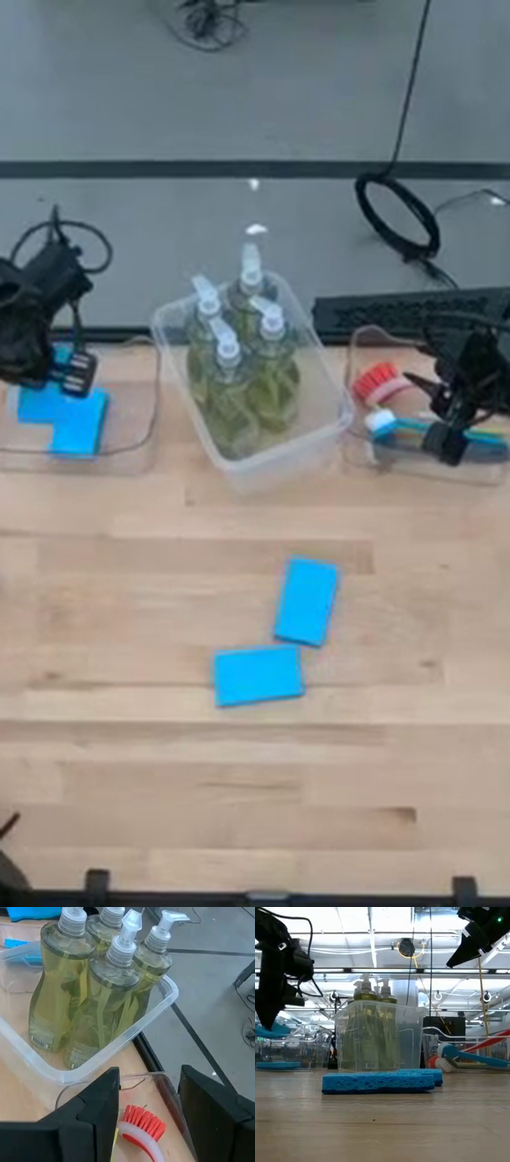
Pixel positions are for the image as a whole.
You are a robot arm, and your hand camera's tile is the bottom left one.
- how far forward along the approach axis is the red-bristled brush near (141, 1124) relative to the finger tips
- approx. 0.165 m
